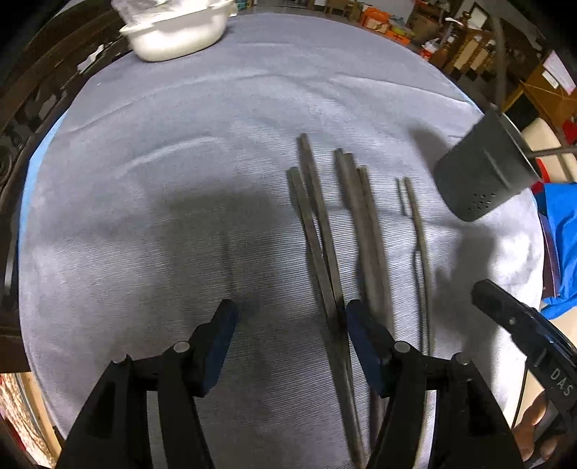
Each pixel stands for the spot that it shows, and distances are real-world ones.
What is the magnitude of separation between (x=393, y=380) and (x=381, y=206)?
0.127 m

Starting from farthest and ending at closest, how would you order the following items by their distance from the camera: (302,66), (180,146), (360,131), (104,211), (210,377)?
(302,66) → (360,131) → (180,146) → (104,211) → (210,377)

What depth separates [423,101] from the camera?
234mm

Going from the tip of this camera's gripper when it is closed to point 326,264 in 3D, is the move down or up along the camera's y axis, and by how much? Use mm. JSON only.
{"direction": "up", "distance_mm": 24}

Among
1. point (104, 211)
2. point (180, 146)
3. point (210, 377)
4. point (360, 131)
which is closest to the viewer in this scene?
point (210, 377)

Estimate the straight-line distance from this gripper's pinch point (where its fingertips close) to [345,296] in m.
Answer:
0.036

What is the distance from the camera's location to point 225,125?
0.164 meters

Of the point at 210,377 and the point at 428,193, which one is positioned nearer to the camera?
the point at 210,377

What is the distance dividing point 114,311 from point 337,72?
342mm

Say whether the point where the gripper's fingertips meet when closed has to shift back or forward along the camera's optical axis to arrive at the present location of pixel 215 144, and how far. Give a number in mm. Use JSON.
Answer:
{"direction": "forward", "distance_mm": 26}

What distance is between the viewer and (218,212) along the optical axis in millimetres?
139

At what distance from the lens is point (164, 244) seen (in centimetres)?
12.7

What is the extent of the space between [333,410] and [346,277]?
88 millimetres

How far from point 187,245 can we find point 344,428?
0.519 ft

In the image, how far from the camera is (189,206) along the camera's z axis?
5.42 inches

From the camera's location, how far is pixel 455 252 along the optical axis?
0.510ft

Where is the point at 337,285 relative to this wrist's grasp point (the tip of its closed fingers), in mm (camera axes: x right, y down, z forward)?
(31, -11, 1)

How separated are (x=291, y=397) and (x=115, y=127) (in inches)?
11.30

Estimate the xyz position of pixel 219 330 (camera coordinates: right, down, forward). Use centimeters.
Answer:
(-2.9, 3.5, 8.6)

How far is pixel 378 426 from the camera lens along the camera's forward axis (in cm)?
10.5

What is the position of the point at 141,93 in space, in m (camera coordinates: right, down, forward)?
(-0.176, -0.185, 0.173)

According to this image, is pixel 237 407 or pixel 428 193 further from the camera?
pixel 428 193

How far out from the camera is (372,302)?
0.431 feet

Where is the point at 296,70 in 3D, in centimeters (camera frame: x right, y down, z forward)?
(1.0, -21.5, 20.7)

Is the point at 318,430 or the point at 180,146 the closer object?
the point at 318,430

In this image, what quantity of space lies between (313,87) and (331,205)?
0.500 feet

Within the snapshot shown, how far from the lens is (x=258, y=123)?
168mm
